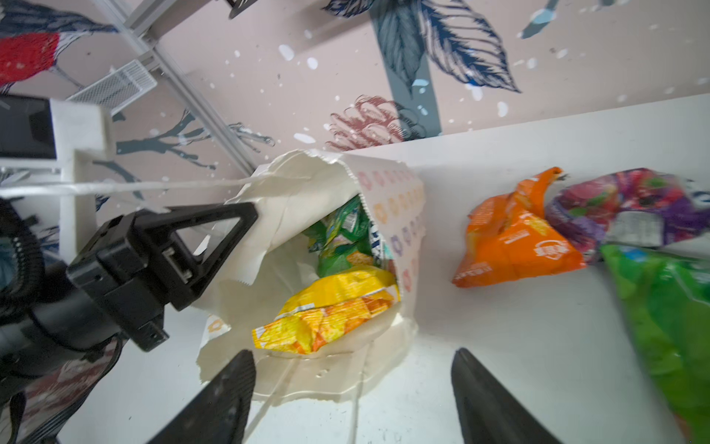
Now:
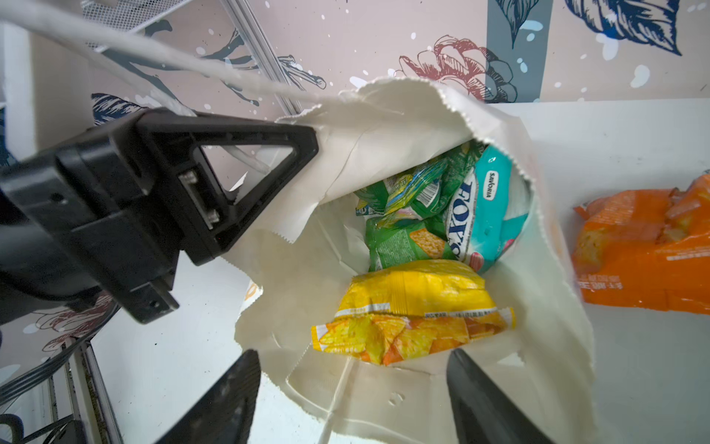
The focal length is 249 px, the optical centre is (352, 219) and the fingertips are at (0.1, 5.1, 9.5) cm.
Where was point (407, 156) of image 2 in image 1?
[328, 203]
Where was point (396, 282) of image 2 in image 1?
[317, 286]
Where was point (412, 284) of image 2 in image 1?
[328, 284]
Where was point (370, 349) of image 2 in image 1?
[300, 339]
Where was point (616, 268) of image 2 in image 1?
[483, 256]
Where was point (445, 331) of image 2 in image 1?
[352, 312]
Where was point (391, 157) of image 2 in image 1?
[315, 207]
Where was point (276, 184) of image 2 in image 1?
[230, 244]
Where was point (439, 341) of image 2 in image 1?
[350, 321]
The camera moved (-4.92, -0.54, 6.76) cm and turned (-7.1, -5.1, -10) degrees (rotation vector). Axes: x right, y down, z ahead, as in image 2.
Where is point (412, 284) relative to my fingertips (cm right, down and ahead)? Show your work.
Match in image 1: (328, 284)
Lens distortion: small
With the camera's turn undone = (328, 284) rotated by (7.1, 5.1, 10) degrees = (343, 249)
Shift in x = 343 - 412 = -69 px
Pixels from centre = 343 - 352 = -9 px
Depth = (focal length * move right - pixels from centre * move ahead) / shift = (249 * (-4.92) - (-9) * 6.76) / (-69) = (-1225.08 - (-60.84)) / (-69) = -1164.24 / (-69) = 16.9 cm
Right of the camera: about 4.1 cm
Down from the camera: about 4.1 cm
From the fingertips = (right, down, depth) - fingertips = (4.1, 4.1, 16.9) - (0.1, 5.1, 9.5) = (4.0, -1.0, 7.4) cm
If I closed now, would that point be between the fingertips? no
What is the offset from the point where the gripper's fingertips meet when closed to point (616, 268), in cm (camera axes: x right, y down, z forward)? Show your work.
Match in image 1: (483, 256)
Lens distortion: small
With the camera's turn undone = (483, 256) rotated by (7.1, 5.1, 10) degrees = (504, 251)
Shift in x = 504 - 616 = -112 px
Pixels from centre = 504 - 352 = 152 px
Depth = (focal length * move right - pixels from centre * move ahead) / shift = (249 * (-4.92) - 152 * 6.76) / (-112) = (-1225.08 - 1027.52) / (-112) = -2252.6 / (-112) = 20.1 cm
Right of the camera: about 21.3 cm
Down from the camera: about 3.8 cm
From the fingertips = (right, down, depth) - fingertips = (21.3, 3.8, 20.1) - (0.1, 5.1, 9.5) = (21.2, -1.3, 10.6) cm
If I closed now, would that point be between the fingertips? no
